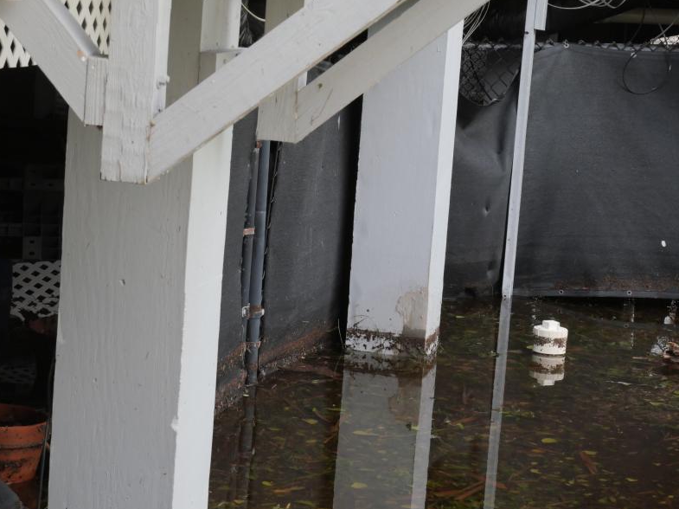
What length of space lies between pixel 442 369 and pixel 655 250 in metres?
3.09

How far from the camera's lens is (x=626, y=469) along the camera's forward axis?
513 centimetres

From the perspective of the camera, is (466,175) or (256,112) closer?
(256,112)

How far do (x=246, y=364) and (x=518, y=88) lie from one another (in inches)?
151

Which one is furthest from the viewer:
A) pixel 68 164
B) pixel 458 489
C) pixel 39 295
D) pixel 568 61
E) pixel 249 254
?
pixel 568 61

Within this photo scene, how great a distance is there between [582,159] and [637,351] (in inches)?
78.7

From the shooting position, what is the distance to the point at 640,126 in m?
8.96

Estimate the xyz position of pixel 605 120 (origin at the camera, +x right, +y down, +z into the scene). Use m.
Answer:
(2.17, -1.09, 8.94)

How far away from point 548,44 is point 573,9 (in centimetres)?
37

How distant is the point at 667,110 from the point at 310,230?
3722mm

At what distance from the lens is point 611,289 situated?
30.3 ft

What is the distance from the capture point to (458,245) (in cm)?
898

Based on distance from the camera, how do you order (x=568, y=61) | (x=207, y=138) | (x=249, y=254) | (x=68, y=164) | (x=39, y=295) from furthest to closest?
(x=568, y=61) → (x=39, y=295) → (x=249, y=254) → (x=68, y=164) → (x=207, y=138)

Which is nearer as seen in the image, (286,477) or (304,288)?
(286,477)

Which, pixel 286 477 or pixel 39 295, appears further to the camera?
pixel 39 295

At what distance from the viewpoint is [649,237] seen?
909 centimetres

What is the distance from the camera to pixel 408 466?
5053 millimetres

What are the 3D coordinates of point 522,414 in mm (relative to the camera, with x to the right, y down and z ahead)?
(998, 869, 5970)

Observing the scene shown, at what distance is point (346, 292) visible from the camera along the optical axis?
7.62 meters

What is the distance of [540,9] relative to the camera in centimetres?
848

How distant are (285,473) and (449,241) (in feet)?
14.4

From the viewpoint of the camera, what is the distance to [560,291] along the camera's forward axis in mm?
9297

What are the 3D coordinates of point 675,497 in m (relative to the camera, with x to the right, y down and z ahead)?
(1.47, 1.06, 4.79)
